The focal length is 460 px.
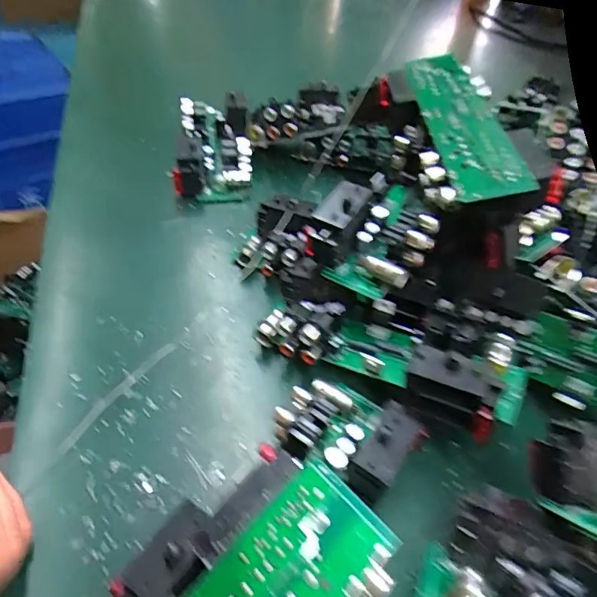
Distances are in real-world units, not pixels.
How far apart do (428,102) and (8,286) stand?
0.967 metres

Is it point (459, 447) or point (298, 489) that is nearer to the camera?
point (298, 489)

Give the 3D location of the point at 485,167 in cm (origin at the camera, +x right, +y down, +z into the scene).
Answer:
(9.5, -6.6, 23.3)

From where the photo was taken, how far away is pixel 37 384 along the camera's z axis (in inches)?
9.55

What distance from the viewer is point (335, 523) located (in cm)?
14.7

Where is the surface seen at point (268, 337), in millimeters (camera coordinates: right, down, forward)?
(-17, 22, 261)

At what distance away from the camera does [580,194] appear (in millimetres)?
289

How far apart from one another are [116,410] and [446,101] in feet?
0.839

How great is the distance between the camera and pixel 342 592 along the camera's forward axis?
0.140 meters

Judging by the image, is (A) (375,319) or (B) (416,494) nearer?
(B) (416,494)

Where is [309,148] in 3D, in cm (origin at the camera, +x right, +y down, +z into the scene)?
(0.9, -12.9, 39.6)

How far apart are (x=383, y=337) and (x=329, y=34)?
104.6 cm

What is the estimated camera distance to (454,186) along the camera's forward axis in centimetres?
23.2

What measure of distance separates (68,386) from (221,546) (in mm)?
141

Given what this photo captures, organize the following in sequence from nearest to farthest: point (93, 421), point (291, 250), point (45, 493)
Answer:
point (45, 493) → point (93, 421) → point (291, 250)

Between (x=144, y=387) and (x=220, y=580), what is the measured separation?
0.124 metres

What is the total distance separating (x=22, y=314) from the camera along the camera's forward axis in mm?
904

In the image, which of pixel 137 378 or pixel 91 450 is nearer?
pixel 91 450

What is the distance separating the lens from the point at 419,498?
21.8 centimetres

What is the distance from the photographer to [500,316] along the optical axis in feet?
0.842

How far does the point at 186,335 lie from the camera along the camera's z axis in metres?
0.267

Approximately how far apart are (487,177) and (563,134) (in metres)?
0.127

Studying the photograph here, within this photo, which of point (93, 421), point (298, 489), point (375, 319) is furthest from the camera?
point (375, 319)
